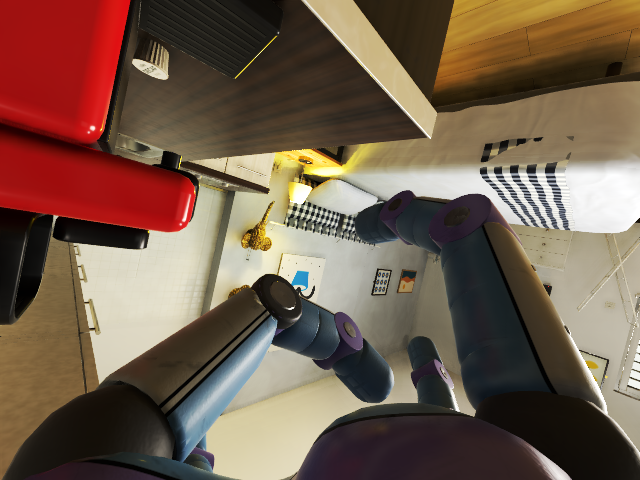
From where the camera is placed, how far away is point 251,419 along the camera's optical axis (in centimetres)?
235.1

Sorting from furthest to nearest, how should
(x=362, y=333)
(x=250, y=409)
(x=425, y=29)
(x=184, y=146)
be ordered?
(x=362, y=333), (x=250, y=409), (x=184, y=146), (x=425, y=29)

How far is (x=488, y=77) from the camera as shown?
1476mm

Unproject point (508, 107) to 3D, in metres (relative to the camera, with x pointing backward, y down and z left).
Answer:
(-1.307, -0.665, -0.946)

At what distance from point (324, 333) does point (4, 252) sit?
193 millimetres

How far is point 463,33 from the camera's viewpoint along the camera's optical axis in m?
1.232

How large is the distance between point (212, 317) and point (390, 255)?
156.90 inches

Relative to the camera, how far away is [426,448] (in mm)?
26

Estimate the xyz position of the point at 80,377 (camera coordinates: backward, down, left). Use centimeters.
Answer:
(-43.6, 23.0, 40.1)

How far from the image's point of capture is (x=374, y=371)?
118 millimetres

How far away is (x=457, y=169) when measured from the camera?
1.435 meters

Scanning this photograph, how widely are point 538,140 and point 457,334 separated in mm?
1552

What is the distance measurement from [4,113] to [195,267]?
211.6cm

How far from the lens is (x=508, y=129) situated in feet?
4.217

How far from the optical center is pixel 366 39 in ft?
0.823

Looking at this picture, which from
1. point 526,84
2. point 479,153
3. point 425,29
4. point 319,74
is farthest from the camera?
point 526,84

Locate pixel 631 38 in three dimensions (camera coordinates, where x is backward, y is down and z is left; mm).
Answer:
(-1078, -834, -1289)

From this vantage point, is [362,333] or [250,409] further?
[362,333]

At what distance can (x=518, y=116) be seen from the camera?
126.3 centimetres

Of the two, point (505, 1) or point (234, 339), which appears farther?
point (505, 1)

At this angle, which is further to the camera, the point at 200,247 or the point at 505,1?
the point at 200,247

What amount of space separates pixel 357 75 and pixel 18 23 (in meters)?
0.247

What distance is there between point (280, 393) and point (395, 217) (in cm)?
317.2
